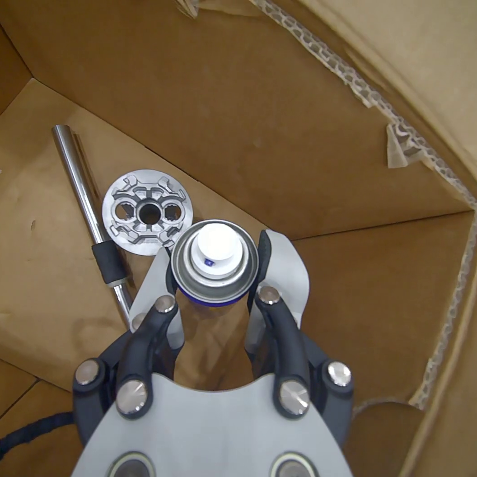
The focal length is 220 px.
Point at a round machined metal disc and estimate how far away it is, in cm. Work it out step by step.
Pixel: (146, 211)
Endpoints: (117, 243), (174, 178)
Size in the image = √((174 − 117)² + (243 − 178)²) = 86 px
Physical size ≈ 5.9 cm
Depth = focal length × physical size ÷ size in the image = 220 × 5.9 ÷ 86 = 15.1 cm
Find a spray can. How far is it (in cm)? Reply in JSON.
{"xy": [214, 257], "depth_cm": 8.8}
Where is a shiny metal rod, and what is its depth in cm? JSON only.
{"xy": [76, 168], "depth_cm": 17.4}
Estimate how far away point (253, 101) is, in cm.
9.7
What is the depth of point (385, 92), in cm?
6.8
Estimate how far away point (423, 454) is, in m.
0.07
